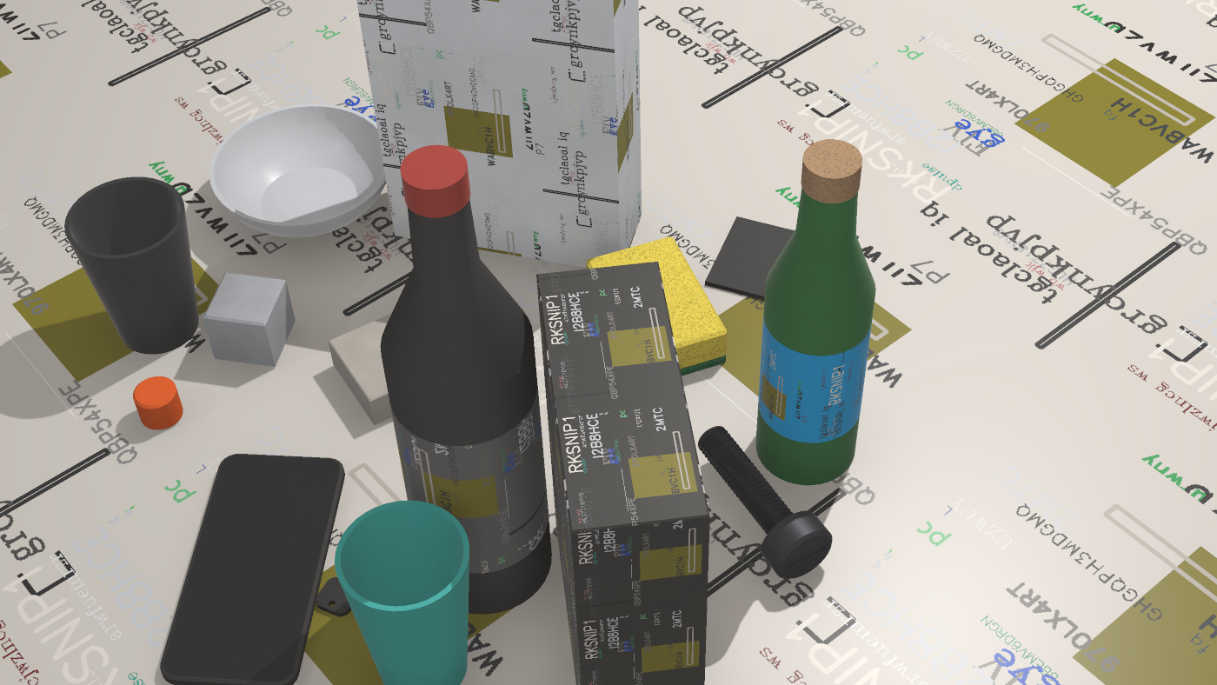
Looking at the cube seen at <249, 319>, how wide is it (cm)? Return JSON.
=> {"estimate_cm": 5.7}
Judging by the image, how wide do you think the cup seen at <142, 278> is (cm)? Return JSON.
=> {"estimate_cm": 6.4}
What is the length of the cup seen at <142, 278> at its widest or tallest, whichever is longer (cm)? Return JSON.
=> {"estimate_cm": 11.2}
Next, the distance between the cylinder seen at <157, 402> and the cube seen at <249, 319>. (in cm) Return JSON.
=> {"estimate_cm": 7.6}
